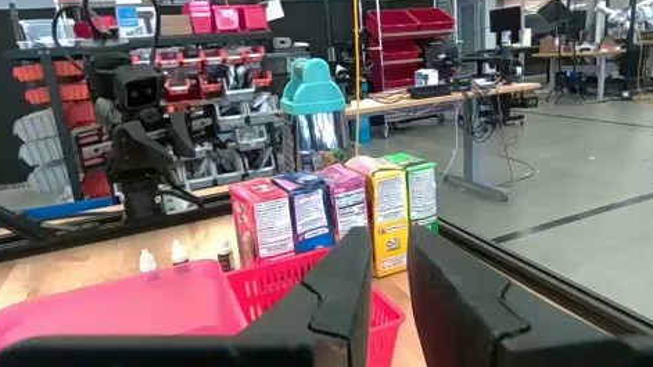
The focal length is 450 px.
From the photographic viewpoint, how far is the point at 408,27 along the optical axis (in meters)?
4.835

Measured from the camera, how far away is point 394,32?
15.603ft

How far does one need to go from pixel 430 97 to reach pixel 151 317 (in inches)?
97.55

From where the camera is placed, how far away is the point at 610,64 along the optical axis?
18.602ft

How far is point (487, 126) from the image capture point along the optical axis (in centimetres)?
341.5

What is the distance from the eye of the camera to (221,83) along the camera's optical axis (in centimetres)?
218.3

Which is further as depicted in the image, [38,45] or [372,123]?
[372,123]

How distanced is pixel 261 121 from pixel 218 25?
563 mm

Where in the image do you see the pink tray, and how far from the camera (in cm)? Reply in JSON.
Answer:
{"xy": [106, 319], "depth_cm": 41.9}

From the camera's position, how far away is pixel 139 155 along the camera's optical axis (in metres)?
0.555

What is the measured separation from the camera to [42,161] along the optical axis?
99.65 inches

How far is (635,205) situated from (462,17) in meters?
3.408

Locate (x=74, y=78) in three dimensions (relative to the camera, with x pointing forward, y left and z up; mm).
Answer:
(2514, 1409, 591)

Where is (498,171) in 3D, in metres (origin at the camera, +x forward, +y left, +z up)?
(3.587, -1.401, 0.103)

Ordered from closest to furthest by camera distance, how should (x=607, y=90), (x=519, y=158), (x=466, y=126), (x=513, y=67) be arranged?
1. (x=513, y=67)
2. (x=466, y=126)
3. (x=519, y=158)
4. (x=607, y=90)

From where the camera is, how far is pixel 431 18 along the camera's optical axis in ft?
16.116

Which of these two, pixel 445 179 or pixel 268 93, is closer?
pixel 268 93

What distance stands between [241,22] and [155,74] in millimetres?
1968
